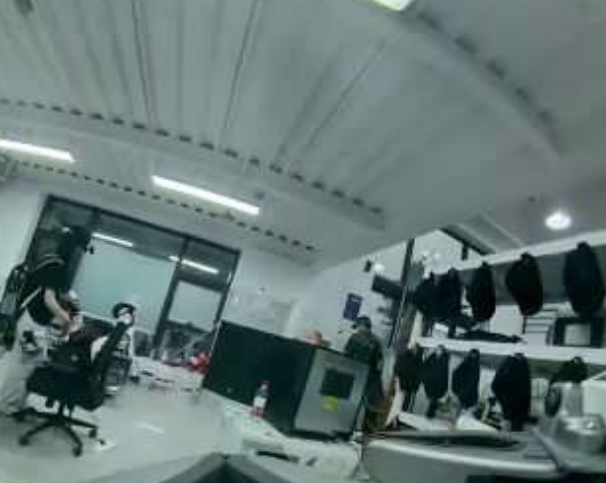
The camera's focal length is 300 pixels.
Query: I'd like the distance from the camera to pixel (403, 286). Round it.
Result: Approximately 603 centimeters.
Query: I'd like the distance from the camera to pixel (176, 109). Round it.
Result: Approximately 248 centimeters.
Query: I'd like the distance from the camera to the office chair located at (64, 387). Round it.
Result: Approximately 139 centimeters.
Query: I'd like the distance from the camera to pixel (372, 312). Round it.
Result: Approximately 537 centimeters.
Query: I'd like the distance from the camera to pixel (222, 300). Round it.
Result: Approximately 457 centimeters.
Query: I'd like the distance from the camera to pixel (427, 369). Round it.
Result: Approximately 140 centimeters.
